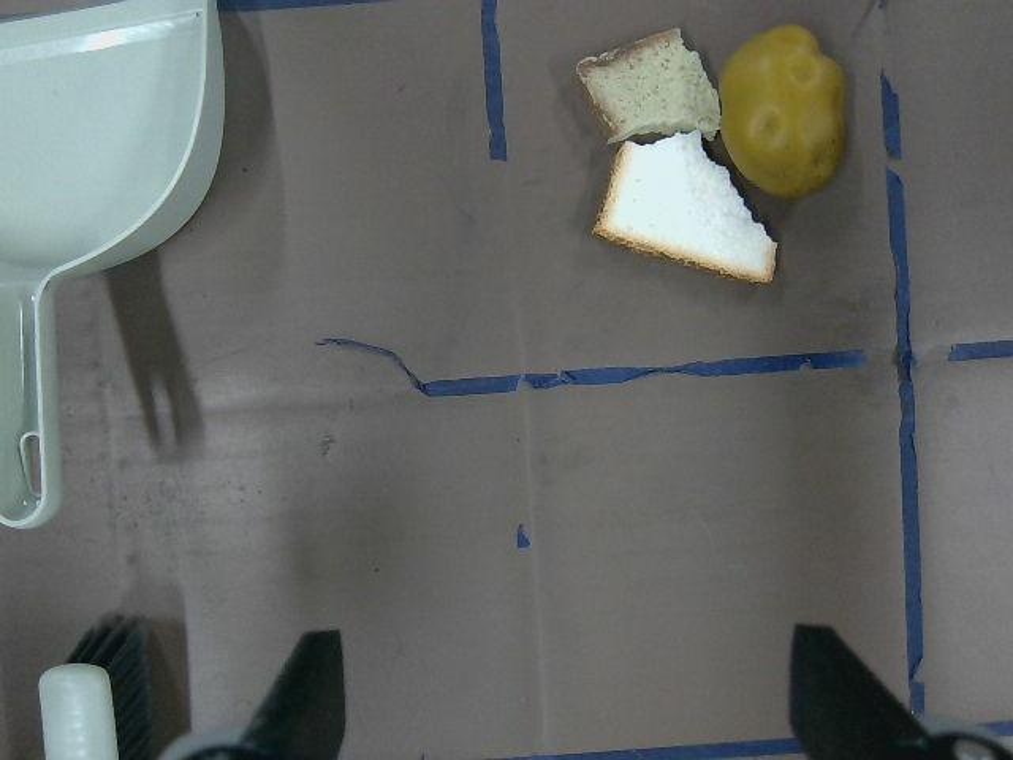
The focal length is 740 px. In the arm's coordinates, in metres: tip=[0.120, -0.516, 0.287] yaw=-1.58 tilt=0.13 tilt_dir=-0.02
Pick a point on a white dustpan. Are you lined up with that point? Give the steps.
White dustpan: pixel (114, 87)
Where the gripper would land: (531, 483)
Offset right in the image ≈ -0.243 m
Offset up in the image ≈ 0.243 m
Image right, in the arm's axes = (cos(yaw), sin(yaw)) = (cos(-1.58), sin(-1.58)) = (-0.009, -1.000)
Image up, in the arm's axes = (-sin(yaw), cos(yaw)) = (1.000, -0.009)
Move = offset right * image right + offset up * image up = -0.243 * (-0.009, -1.000) + 0.243 * (1.000, -0.009) = (0.245, 0.241) m
New position = tip + move = (0.120, -0.516) + (0.245, 0.241) = (0.365, -0.275) m
Length of the move = sqrt(0.245^2 + 0.241^2) = 0.344 m
Lined up (within 0.02 m)? 0.344 >= 0.02, so no
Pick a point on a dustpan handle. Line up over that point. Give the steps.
Dustpan handle: pixel (29, 412)
Where the gripper would land: (531, 483)
Offset right in the image ≈ -0.258 m
Offset up in the image ≈ 0.051 m
Image right, in the arm's axes = (cos(yaw), sin(yaw)) = (cos(-1.58), sin(-1.58)) = (-0.009, -1.000)
Image up, in the arm's axes = (-sin(yaw), cos(yaw)) = (1.000, -0.009)
Move = offset right * image right + offset up * image up = -0.258 * (-0.009, -1.000) + 0.051 * (1.000, -0.009) = (0.053, 0.258) m
New position = tip + move = (0.120, -0.516) + (0.053, 0.258) = (0.173, -0.258) m
Length of the move = sqrt(0.053^2 + 0.258^2) = 0.263 m
Lined up already (within 0.02 m)? 0.263 >= 0.02, so no
